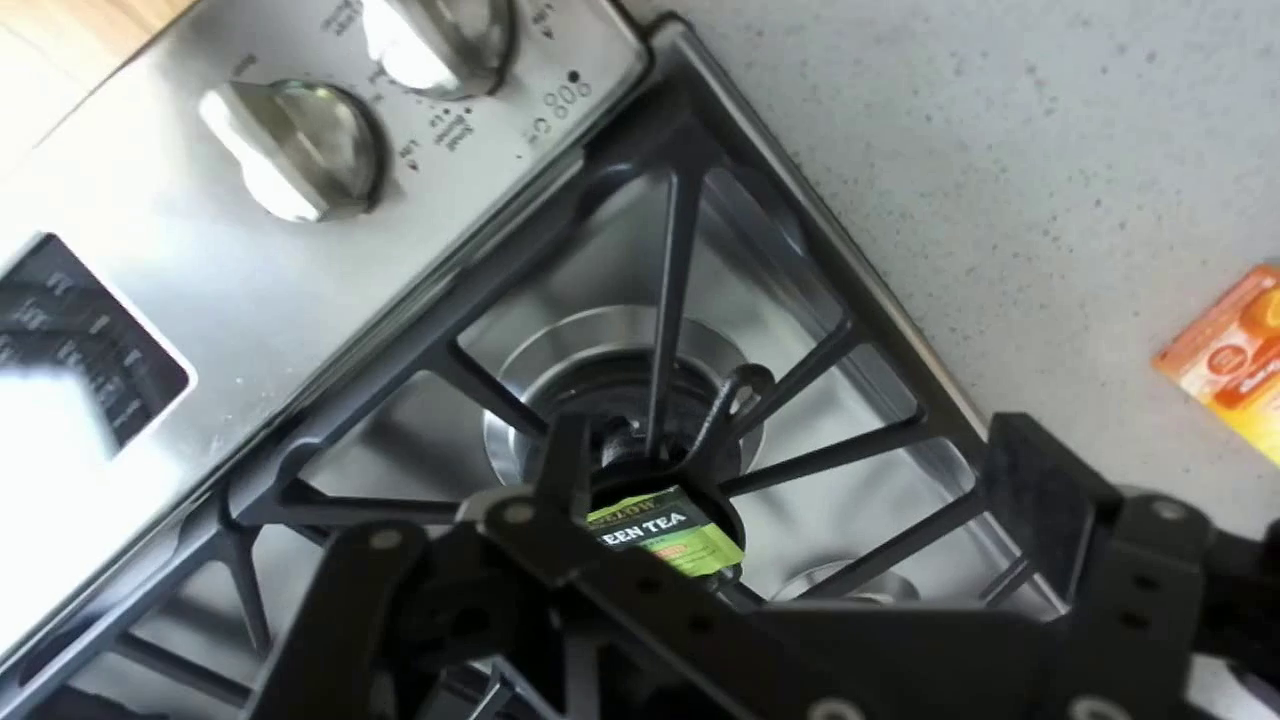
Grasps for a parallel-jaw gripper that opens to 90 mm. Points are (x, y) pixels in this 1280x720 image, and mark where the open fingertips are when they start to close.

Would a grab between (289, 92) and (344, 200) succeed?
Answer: No

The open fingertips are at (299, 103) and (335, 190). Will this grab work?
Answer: No

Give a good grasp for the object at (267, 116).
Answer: [[284, 44], [341, 245]]

